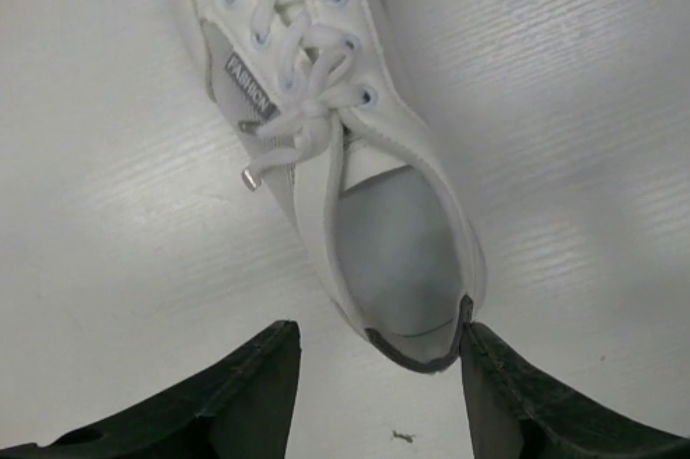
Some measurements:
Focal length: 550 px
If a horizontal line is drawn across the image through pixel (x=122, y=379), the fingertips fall above it.
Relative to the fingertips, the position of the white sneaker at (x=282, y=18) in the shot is higher.
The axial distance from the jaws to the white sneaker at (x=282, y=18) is 10.8 cm.
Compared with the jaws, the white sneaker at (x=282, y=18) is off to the left.
